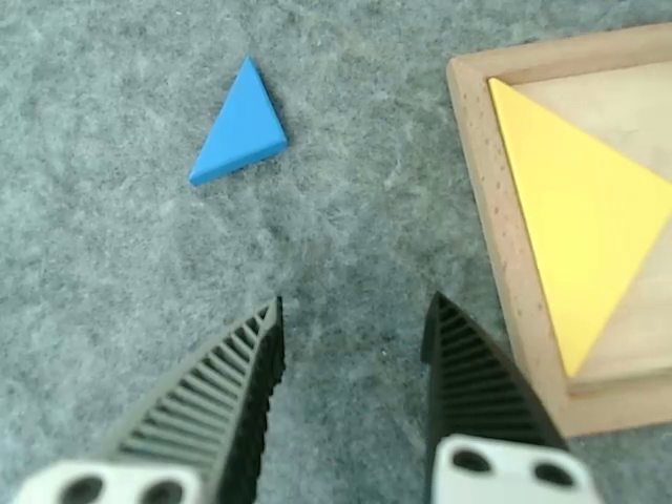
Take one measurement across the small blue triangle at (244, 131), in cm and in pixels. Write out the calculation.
Real size ≈ 2.4 cm
Opposite edges: (216, 118), (282, 149)
Apparent size = sqrt((282 - 216)^2 + (149 - 118)^2) = 73 px
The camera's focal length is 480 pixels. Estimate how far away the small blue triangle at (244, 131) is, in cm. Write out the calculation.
Distance from the camera = focal length * real size / apparent size = 480 * 2.4 / 73 = 15.8 cm
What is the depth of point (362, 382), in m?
0.142
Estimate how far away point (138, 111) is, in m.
0.161
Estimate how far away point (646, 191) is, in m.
0.138
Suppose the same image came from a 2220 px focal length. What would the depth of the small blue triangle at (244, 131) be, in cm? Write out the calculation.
Distance from the camera = focal length * real size / apparent size = 2220 * 2.4 / 73 = 73.0 cm
